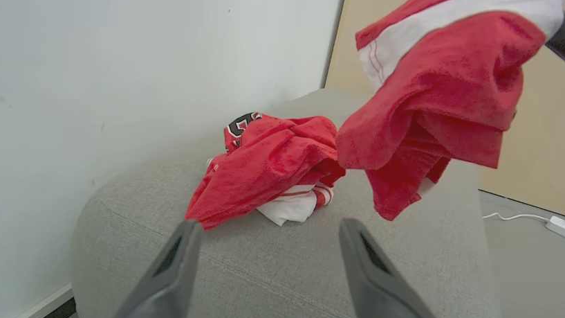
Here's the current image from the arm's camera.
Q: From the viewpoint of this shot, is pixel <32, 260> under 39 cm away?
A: Nope
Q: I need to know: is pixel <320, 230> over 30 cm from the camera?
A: Yep
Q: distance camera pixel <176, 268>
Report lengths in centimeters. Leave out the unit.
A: 8.4
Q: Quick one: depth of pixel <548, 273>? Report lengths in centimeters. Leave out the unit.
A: 101.8
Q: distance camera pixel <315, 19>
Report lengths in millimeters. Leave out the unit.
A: 1266
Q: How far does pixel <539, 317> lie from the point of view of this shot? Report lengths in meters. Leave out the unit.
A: 0.829
